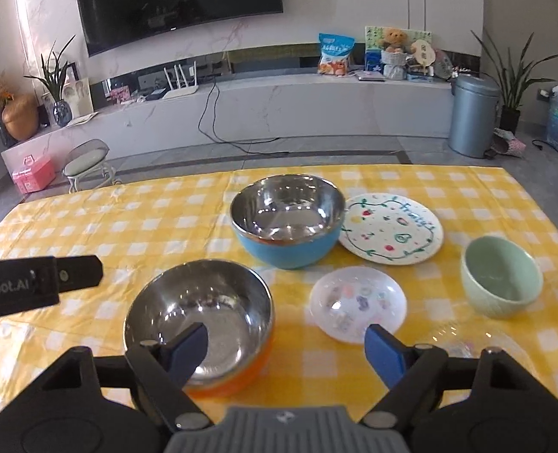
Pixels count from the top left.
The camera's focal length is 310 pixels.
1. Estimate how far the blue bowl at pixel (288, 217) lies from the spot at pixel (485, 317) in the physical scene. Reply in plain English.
0.256 m or so.
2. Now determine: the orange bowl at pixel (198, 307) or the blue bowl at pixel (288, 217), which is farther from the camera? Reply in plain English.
The blue bowl sits farther back.
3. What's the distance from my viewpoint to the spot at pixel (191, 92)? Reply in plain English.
Depth: 1.627 m.
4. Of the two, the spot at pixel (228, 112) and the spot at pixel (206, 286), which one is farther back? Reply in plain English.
The spot at pixel (228, 112) is further away.
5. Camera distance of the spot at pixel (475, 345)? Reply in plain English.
Somewhere near 0.258 m.
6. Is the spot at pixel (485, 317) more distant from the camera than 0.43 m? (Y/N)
N
